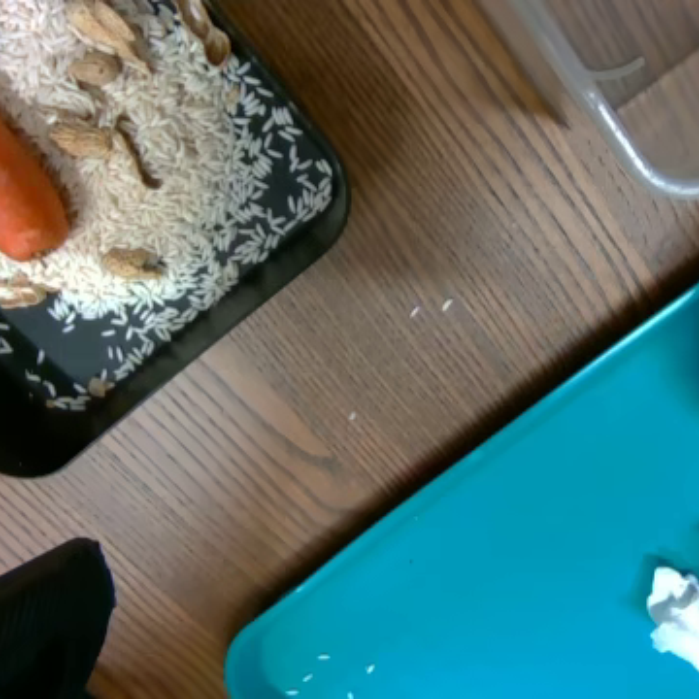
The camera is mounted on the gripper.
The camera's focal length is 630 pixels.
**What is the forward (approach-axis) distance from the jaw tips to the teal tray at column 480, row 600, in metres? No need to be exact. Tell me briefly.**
0.16 m ahead.

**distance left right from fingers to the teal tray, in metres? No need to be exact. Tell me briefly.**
Roughly 0.03 m to the right.

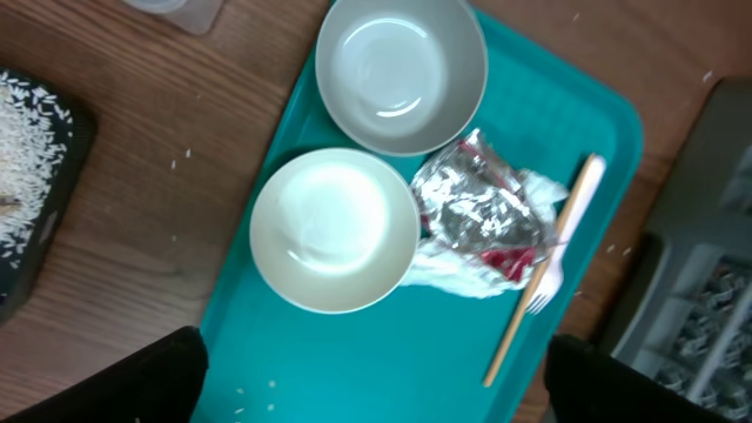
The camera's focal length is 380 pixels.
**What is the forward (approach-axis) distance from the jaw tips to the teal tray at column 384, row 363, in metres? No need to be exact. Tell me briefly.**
0.18 m ahead.

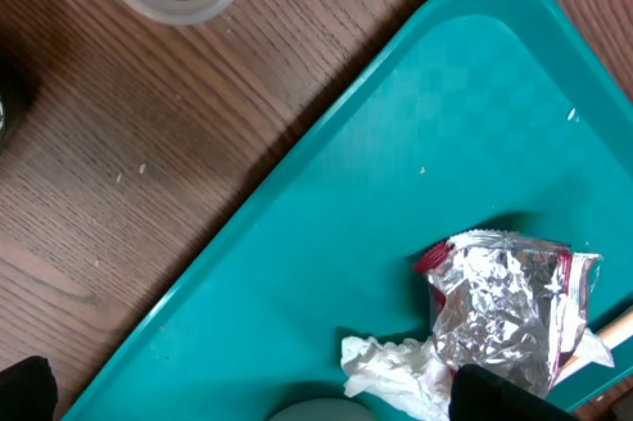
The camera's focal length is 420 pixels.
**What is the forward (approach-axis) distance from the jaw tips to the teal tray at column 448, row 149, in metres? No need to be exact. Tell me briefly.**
0.16 m ahead.

